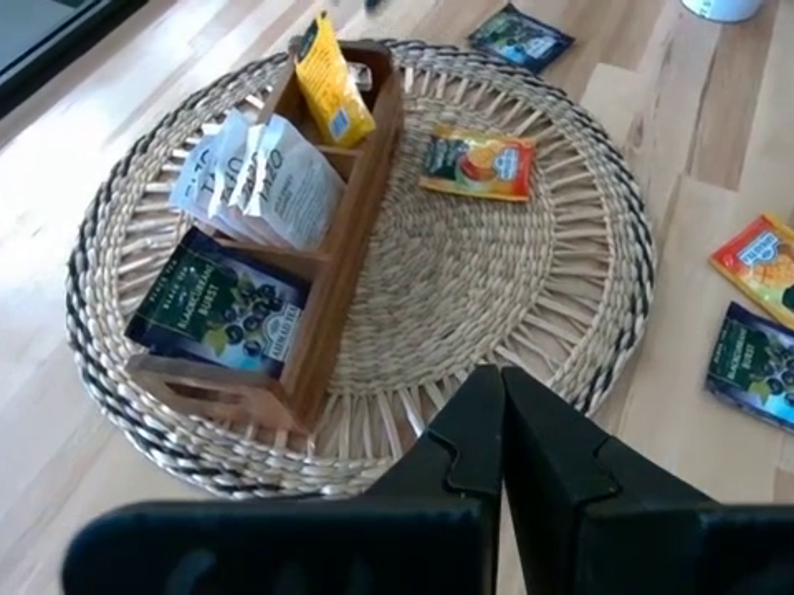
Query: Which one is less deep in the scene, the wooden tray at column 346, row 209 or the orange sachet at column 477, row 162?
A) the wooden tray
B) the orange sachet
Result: A) the wooden tray
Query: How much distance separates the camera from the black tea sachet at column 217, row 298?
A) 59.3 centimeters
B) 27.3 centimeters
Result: B) 27.3 centimeters
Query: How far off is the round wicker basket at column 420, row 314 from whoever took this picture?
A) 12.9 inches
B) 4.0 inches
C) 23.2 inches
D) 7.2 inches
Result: A) 12.9 inches
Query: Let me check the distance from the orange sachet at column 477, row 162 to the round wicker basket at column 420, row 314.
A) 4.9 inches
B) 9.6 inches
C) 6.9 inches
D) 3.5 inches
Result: A) 4.9 inches
